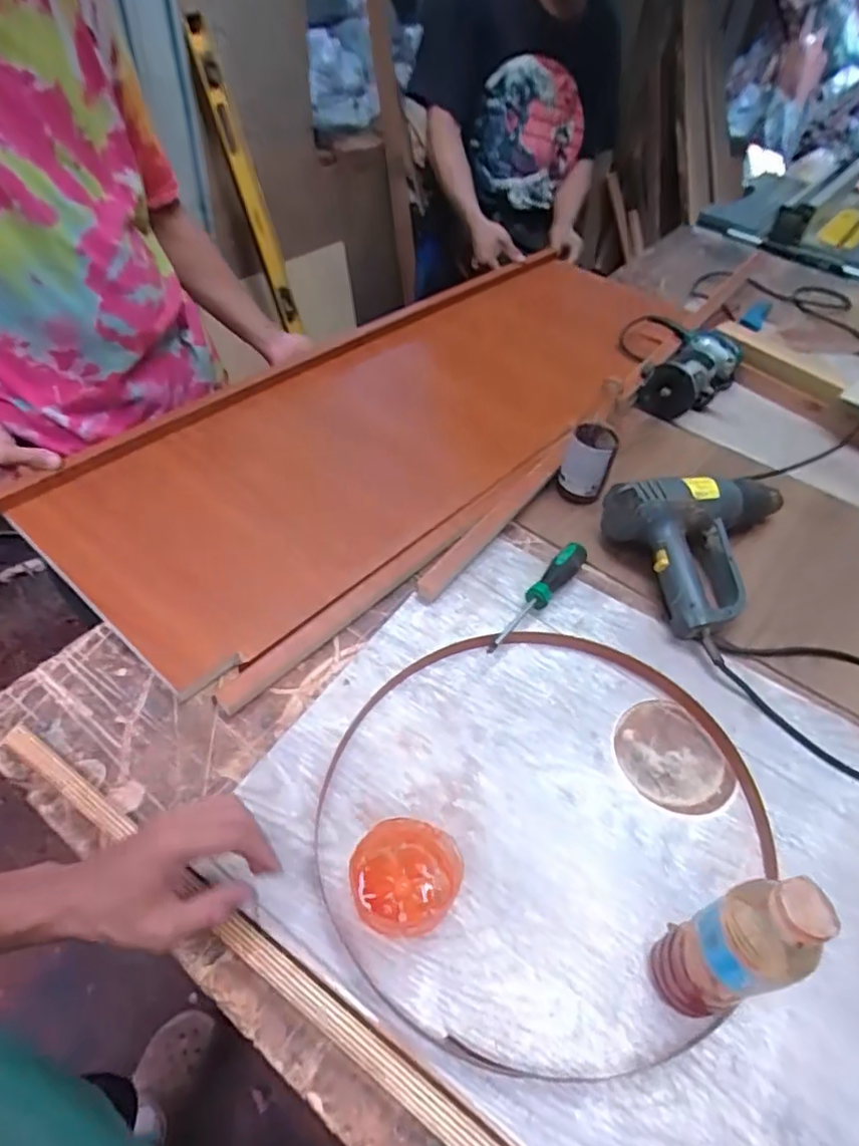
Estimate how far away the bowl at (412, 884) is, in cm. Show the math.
Opposite edges: (405, 817), (405, 937)
Physical size across the line of sight ≈ 9.4 cm
Apparent size = 937 - 817 = 120 px
Focal length ≈ 620 px
Depth = focal length * physical size / apparent size = 620 * 9.4 / 120 = 48.6 cm
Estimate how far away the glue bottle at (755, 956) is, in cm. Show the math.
Opposite edges: (655, 989), (831, 902)
Physical size across the line of sight ≈ 12.9 cm
Apparent size = sqrt((831 - 655)^2 + (989 - 902)^2) = 196 px
Depth = focal length * physical size / apparent size = 620 * 12.9 / 196 = 40.8 cm
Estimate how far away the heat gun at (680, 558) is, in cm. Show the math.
Opposite edges: (602, 503), (783, 503)
Physical size across the line of sight ≈ 22.0 cm
Apparent size = 783 - 602 = 181 px
Depth = focal length * physical size / apparent size = 620 * 22.0 / 181 = 75.4 cm
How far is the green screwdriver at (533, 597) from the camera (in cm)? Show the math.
Opposite edges: (584, 547), (487, 649)
Physical size across the line of sight ≈ 15.8 cm
Apparent size = sqrt((584 - 487)^2 + (649 - 547)^2) = 141 px
Depth = focal length * physical size / apparent size = 620 * 15.8 / 141 = 69.5 cm
